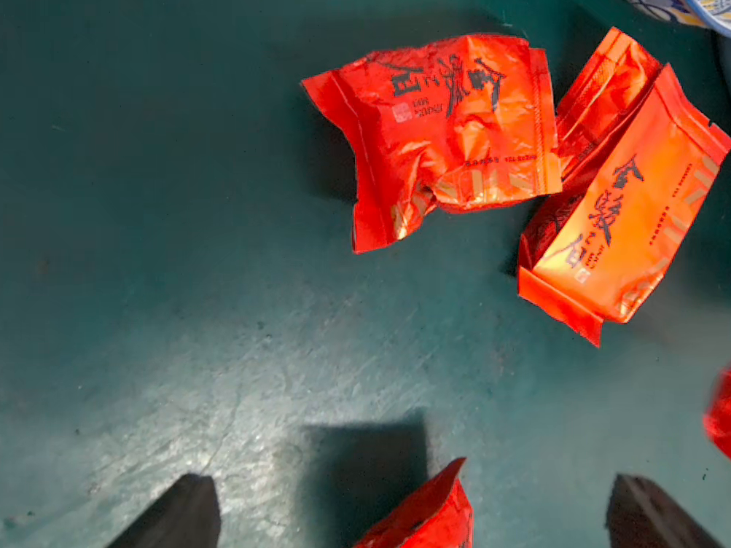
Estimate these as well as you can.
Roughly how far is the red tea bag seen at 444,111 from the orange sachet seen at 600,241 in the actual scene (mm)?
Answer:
83 mm
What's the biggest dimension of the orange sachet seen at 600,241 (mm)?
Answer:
98 mm
